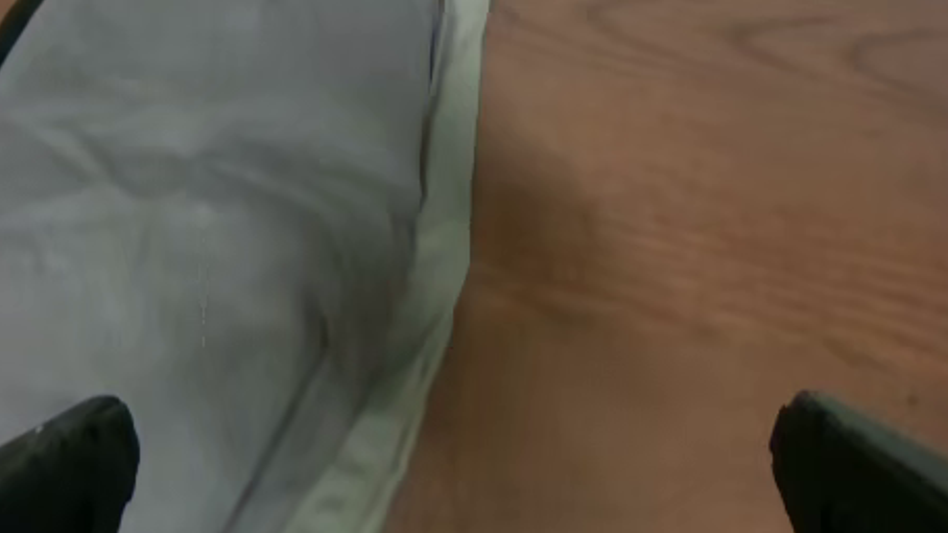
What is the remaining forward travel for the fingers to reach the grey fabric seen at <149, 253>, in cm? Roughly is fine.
20 cm

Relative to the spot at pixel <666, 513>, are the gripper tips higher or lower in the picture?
higher

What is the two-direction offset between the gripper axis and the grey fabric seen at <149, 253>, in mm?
left by 145 mm, down by 93 mm

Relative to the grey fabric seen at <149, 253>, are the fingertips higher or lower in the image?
lower

